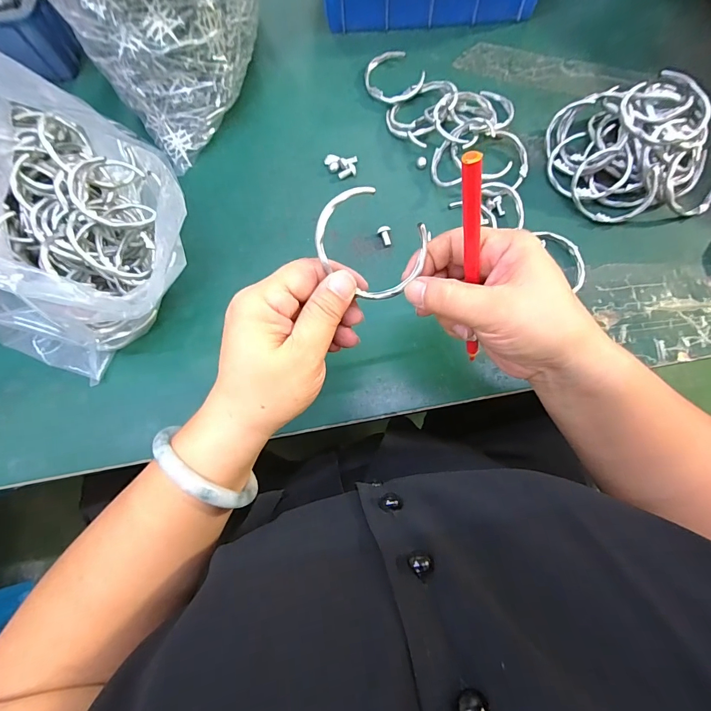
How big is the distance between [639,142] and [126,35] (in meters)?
0.439

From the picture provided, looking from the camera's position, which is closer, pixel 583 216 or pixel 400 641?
pixel 400 641

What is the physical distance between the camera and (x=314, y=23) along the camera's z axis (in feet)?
1.410

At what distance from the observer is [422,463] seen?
32.7 cm

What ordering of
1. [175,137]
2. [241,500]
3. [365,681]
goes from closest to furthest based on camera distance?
1. [365,681]
2. [241,500]
3. [175,137]

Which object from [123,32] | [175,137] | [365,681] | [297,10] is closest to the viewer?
[365,681]

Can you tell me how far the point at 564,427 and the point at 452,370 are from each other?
98 millimetres

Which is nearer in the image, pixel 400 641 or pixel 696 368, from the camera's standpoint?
pixel 400 641

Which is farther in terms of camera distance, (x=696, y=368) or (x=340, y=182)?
(x=696, y=368)

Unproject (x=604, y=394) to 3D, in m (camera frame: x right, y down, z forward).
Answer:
(0.140, 0.022, 0.216)

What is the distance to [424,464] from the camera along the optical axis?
1.068 ft

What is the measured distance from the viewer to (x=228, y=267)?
361 millimetres

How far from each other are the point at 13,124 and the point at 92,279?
5.22 inches

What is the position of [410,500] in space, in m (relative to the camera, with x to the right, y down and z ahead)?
(0.030, 0.078, 0.207)

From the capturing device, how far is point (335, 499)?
22.4 cm

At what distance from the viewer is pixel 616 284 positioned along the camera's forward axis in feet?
1.121

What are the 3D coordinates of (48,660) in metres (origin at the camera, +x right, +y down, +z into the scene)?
(-0.159, 0.159, 0.200)

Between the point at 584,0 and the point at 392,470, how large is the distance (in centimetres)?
54.2

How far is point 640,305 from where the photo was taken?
333 mm

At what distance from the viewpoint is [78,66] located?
0.427m

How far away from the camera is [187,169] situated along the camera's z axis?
1.282 ft

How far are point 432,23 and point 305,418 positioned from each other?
1.443ft

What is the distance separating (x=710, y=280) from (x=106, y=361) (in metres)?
0.539
